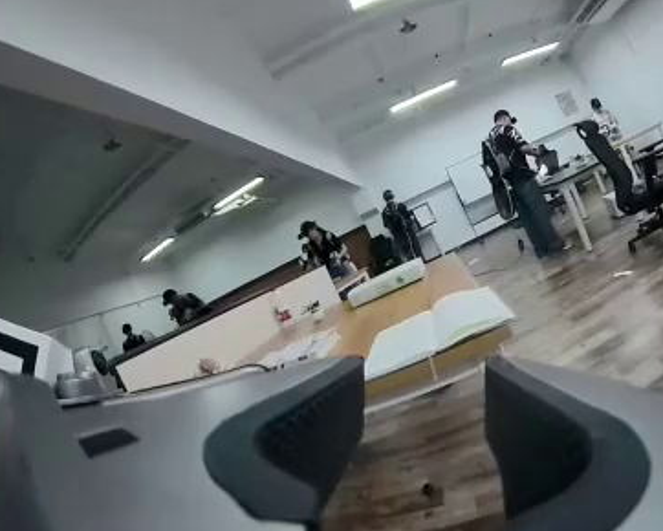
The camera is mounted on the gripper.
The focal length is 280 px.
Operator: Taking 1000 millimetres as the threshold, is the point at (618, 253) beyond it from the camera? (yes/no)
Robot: yes
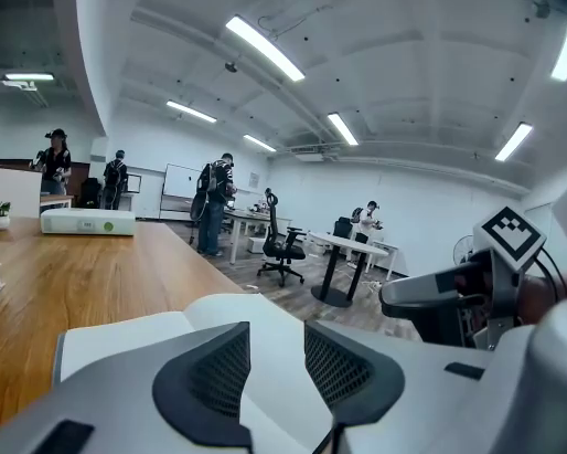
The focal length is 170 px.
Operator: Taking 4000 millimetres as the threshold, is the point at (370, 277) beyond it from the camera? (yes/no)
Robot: no
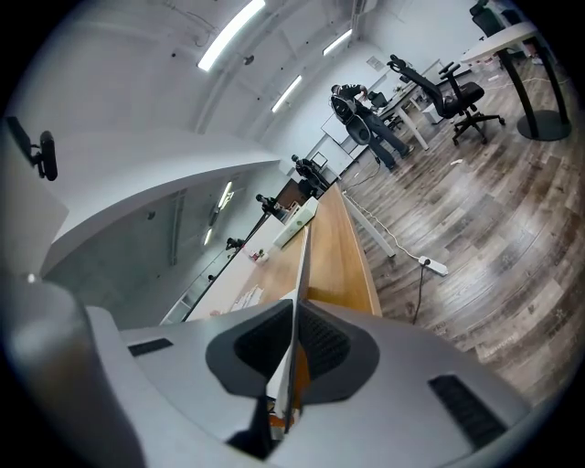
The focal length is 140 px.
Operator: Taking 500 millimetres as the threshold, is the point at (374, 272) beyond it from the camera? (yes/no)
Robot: yes
